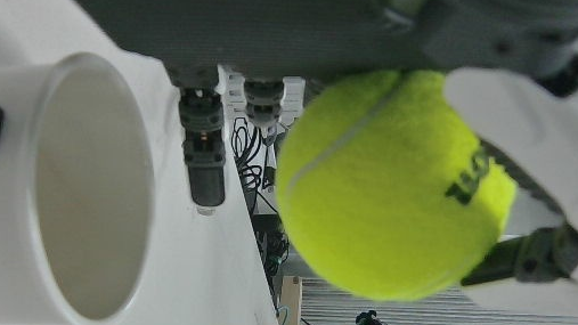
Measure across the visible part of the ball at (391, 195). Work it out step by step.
Physical size ~ 6.4 cm
Opposite edges: (322, 92), (452, 285)
Size in the image = sqrt((452 - 322)**2 + (285 - 92)**2) = 233 px
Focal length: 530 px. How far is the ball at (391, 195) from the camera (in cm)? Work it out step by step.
Depth = focal length * physical size / size in the image = 530 * 6.4 / 233 = 14.6 cm
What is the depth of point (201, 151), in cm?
20.8
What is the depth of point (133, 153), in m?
0.223
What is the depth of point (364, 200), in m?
0.137
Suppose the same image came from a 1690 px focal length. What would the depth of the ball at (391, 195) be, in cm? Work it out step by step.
Depth = focal length * physical size / size in the image = 1690 * 6.4 / 233 = 46.4 cm
